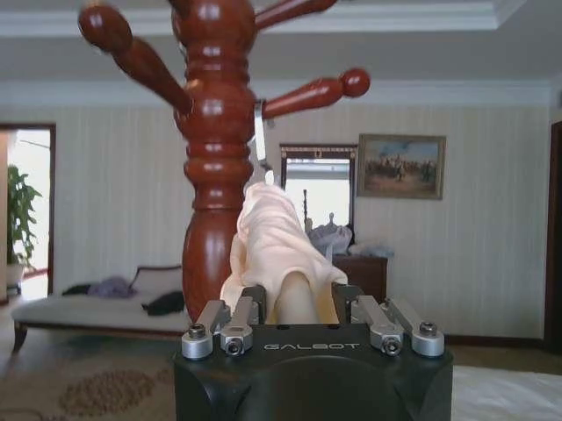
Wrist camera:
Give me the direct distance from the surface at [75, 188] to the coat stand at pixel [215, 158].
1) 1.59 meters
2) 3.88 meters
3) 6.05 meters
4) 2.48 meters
2) 3.88 meters
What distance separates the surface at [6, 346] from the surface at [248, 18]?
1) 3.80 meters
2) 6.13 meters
1) 3.80 meters
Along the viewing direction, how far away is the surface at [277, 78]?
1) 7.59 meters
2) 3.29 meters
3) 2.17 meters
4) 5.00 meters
2) 3.29 meters
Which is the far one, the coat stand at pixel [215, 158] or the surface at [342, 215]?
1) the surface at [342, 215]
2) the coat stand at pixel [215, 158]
1) the surface at [342, 215]
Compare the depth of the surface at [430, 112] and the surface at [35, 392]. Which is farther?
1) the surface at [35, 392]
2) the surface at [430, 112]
2) the surface at [430, 112]
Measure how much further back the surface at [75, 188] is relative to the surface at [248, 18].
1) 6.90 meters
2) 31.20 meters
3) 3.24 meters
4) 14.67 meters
3) 3.24 meters
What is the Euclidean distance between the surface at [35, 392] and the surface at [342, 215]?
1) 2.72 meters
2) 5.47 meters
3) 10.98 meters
1) 2.72 meters
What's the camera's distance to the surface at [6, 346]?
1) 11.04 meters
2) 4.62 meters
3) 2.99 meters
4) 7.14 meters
3) 2.99 meters
